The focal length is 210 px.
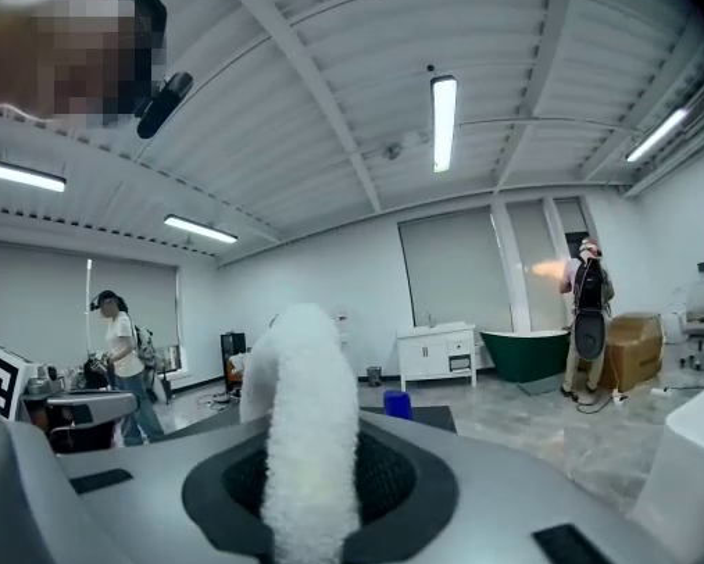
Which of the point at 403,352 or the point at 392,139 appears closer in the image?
the point at 392,139

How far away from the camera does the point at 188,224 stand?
2.33 metres

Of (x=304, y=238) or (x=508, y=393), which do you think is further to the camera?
(x=304, y=238)

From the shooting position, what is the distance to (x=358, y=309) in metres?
3.79

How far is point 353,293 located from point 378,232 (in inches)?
47.67

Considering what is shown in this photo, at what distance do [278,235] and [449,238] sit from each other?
10.379 feet

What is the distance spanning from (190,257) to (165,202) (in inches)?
83.85

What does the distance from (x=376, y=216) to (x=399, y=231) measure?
19.90 inches

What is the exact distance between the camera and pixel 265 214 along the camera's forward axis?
335.7 centimetres

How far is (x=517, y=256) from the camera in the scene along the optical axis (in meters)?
3.16

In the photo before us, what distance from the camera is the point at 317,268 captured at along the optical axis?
13.460 ft

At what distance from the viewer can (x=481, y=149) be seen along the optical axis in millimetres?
2495

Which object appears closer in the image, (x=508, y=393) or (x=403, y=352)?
(x=508, y=393)

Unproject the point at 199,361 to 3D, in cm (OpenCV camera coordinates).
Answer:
(-330.3, 170.8, 365.7)

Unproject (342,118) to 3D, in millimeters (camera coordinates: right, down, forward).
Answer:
(-50, -1507, 1711)

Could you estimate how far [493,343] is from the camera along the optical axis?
2640mm

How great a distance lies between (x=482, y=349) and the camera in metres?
3.08
